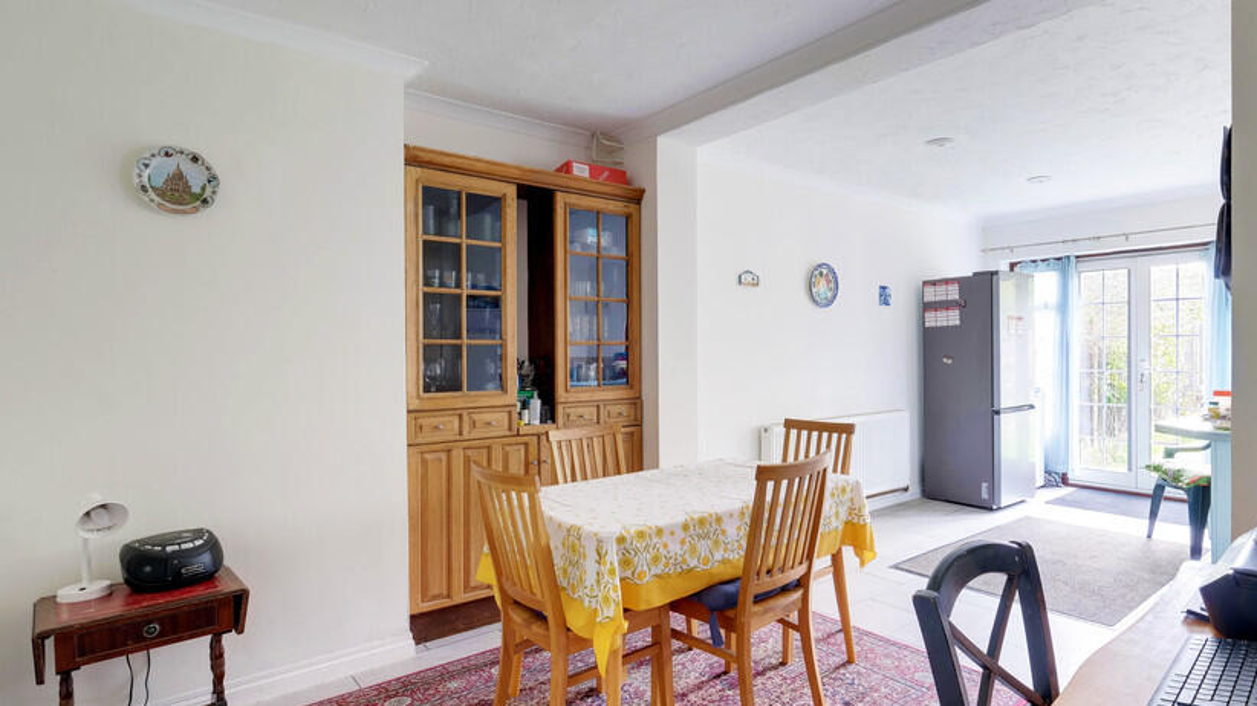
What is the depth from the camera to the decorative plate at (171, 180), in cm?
217.1
